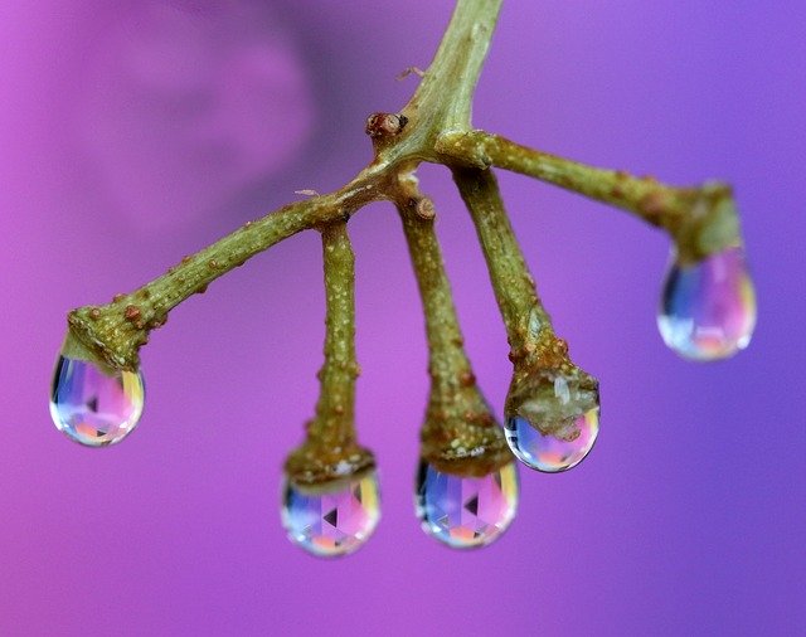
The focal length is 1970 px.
the droplet teardrop shape at column 708, row 307 to the plant stem at column 617, row 189 dist: 0.5 cm.
the droplet teardrop shape at column 708, row 307 depth estimate: 6.6 cm.
distance from camera to the plant stem at column 617, row 189: 6.4 cm.
the spot at pixel column 477, row 470 distance from lens: 7.5 cm.
Euclidean the spot at pixel column 666, row 302–the spot at pixel column 477, row 470: 1.3 cm.
